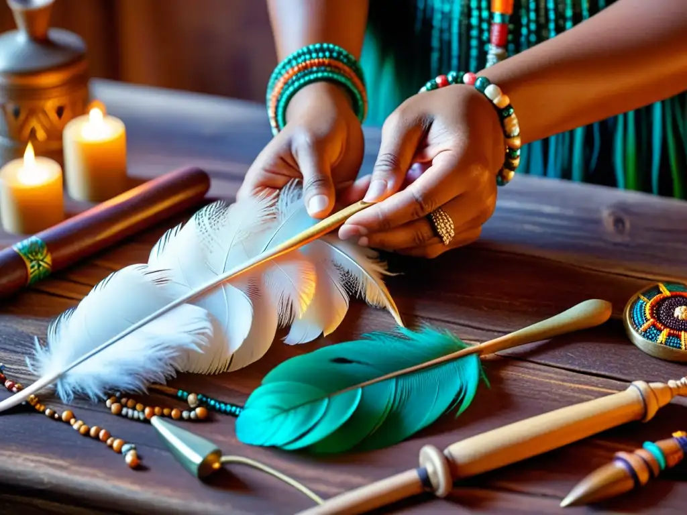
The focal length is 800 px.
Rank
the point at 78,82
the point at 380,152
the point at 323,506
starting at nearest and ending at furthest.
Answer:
the point at 323,506
the point at 380,152
the point at 78,82

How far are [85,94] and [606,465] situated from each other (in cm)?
85

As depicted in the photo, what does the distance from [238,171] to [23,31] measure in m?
0.34

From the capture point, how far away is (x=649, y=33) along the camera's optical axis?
957mm

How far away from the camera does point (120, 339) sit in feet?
2.50

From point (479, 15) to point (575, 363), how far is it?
61 cm

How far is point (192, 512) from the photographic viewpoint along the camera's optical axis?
2.02 feet

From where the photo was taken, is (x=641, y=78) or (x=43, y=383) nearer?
(x=43, y=383)

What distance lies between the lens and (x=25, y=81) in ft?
3.43

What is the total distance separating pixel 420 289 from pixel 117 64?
4.42 feet

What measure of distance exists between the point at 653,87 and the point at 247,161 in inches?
21.8

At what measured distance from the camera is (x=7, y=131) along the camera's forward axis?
1083mm

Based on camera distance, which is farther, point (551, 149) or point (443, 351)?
point (551, 149)

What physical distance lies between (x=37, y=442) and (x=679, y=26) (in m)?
0.83

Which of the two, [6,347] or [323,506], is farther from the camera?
[6,347]

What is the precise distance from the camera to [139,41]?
1.94 metres

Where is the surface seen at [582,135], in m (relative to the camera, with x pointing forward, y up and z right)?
(1.22, 0.19, 0.37)

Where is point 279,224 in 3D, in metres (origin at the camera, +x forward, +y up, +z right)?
(0.89, 0.04, -0.07)

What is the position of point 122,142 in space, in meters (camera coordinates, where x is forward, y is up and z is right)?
(1.08, 0.15, -0.30)

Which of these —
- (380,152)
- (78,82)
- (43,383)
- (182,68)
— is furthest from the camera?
(182,68)

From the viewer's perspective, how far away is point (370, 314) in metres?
0.85

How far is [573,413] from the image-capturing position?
680mm

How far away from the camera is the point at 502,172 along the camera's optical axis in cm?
98
